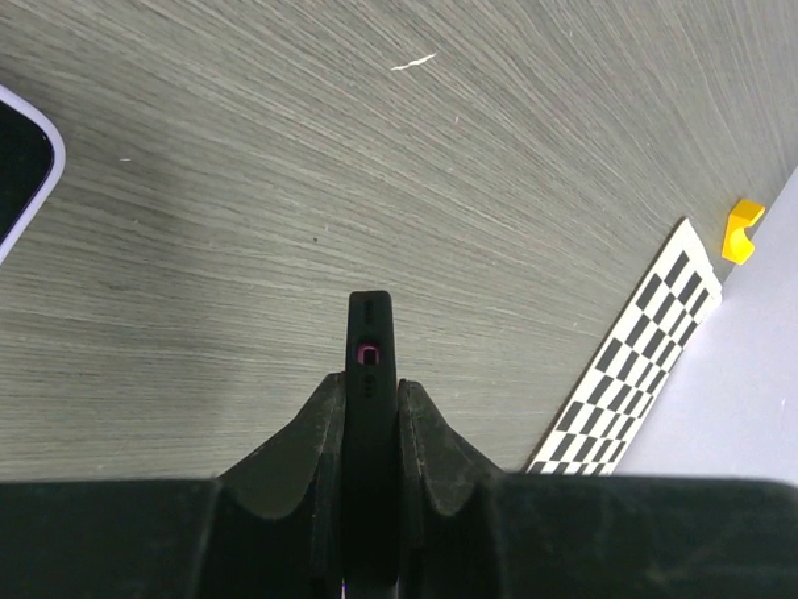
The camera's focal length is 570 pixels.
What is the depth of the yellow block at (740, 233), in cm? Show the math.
Real size ≈ 7.4 cm
Opposite edges: (733, 261), (750, 200)
Size in pixels = √((750 − 733)² + (261 − 200)²) = 63 px
Distance from the camera = focal length × real size ÷ size in pixels = 570 × 7.4 ÷ 63 = 67.0 cm
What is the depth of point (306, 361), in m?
0.286
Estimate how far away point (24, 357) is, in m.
0.192
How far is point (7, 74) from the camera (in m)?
0.153
